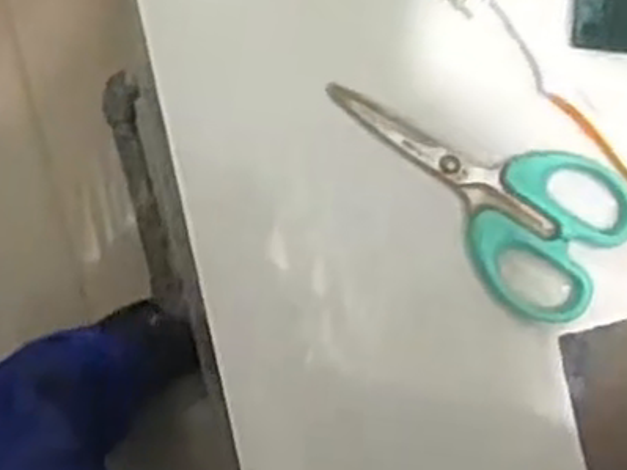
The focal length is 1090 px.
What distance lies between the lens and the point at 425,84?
41.4 centimetres

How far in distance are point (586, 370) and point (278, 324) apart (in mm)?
490

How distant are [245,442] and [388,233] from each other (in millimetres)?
96

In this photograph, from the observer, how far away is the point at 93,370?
1066mm

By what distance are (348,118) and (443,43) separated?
0.151 ft

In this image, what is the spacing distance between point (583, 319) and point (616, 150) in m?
0.07

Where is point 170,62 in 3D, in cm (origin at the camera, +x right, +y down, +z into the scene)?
(-5.4, -6.5, 40.5)

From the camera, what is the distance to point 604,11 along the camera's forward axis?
420 mm

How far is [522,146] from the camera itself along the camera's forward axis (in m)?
0.42

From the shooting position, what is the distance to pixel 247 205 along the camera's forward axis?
415 mm

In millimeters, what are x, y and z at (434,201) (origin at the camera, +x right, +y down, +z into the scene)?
(46, -13, 418)

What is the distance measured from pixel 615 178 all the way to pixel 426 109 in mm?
77

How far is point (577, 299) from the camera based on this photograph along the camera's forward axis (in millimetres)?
419

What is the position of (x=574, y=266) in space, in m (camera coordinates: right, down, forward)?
(0.098, 0.011, 0.418)

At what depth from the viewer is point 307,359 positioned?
42.0cm

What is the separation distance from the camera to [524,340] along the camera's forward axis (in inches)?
16.74

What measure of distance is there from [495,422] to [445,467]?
0.086ft

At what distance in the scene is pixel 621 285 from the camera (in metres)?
0.43
